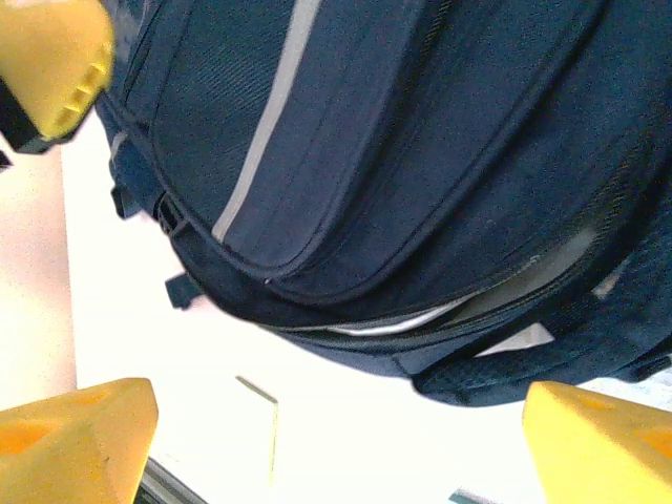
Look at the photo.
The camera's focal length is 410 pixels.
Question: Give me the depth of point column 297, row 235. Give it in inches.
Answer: Maybe 7.4 inches.

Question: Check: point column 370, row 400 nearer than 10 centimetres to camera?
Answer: No

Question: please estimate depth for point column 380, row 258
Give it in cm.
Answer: Approximately 17.0 centimetres.

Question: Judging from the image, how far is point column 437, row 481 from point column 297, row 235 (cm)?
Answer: Best guess: 15.7 centimetres.

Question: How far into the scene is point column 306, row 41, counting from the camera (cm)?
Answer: I'd estimate 16.1 centimetres.

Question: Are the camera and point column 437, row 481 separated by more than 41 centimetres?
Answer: No

